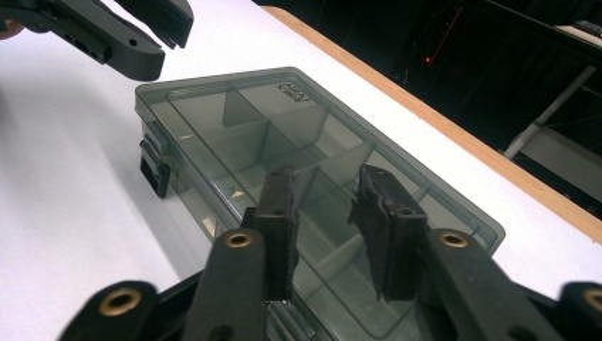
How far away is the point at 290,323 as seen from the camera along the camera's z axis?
0.388ft

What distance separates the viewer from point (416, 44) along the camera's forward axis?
64.75 inches

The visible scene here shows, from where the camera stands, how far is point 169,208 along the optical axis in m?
0.184

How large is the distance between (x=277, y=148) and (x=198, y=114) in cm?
5.4

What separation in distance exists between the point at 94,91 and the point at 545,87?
6.173ft

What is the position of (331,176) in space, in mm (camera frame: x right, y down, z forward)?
(18, 4, 181)

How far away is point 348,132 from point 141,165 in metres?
0.145

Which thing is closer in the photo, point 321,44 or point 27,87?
point 27,87

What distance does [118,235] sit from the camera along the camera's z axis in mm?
163

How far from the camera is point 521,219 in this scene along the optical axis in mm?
277

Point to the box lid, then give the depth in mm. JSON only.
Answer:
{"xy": [234, 128], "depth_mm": 187}

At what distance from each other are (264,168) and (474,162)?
23.9cm

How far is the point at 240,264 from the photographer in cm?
6.1

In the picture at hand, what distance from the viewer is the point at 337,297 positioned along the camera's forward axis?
0.395 feet

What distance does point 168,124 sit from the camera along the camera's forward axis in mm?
169

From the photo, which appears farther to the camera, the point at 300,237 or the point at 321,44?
the point at 321,44

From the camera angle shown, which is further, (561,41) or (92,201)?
(561,41)

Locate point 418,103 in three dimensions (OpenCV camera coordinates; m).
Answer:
(0.174, -0.099, 0.455)
